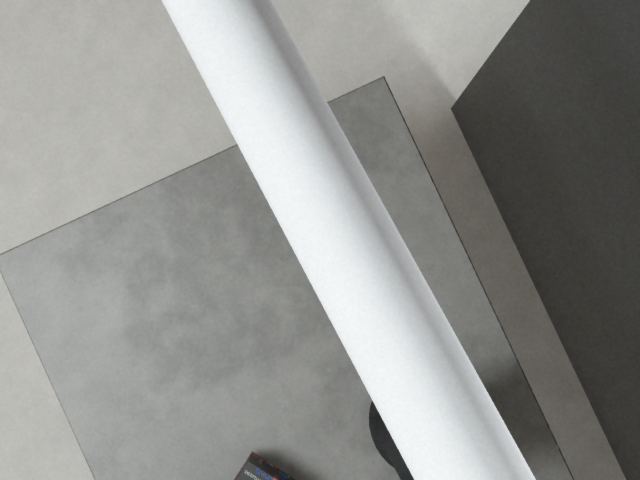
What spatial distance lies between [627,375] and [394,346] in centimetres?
109.5

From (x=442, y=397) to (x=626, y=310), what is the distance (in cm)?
89.7

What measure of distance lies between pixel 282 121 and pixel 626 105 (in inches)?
20.44

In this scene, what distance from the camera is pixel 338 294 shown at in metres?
0.820

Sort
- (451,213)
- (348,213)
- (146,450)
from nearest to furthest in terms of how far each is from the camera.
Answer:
(348,213)
(146,450)
(451,213)

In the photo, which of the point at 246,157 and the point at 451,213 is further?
the point at 451,213

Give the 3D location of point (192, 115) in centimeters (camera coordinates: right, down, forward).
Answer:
(-25.3, -24.7, 224.8)

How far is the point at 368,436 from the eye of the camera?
1355mm

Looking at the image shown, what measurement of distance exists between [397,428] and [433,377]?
0.047 m

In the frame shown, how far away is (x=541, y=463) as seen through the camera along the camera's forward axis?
135.4 centimetres

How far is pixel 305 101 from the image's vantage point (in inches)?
33.51

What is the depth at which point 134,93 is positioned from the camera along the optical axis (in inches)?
88.58

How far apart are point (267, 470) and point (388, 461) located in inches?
5.59

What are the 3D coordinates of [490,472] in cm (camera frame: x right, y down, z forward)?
(11.7, 16.0, 77.8)

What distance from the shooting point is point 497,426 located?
799 mm

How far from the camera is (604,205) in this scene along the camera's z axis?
1.478m

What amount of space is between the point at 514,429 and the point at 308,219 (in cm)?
62.6

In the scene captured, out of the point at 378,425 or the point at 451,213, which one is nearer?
the point at 378,425

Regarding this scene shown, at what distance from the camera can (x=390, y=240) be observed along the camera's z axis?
830 mm

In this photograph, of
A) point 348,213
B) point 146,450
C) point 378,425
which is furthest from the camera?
point 146,450

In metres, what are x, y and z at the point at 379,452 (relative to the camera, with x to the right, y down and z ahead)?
(0.069, 0.248, 1.323)

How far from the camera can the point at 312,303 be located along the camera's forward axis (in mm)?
1361

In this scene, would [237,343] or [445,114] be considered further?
[445,114]
